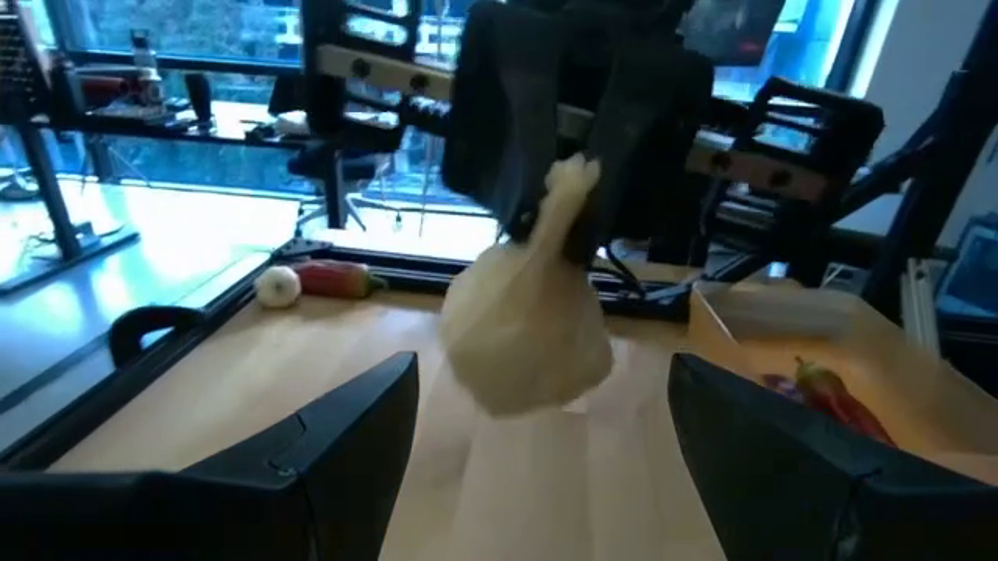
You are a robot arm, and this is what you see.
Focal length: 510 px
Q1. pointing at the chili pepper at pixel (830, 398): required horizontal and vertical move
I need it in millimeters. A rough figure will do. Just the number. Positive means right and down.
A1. (275, 187)

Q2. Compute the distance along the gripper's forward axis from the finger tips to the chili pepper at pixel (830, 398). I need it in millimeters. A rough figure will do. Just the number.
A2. 283

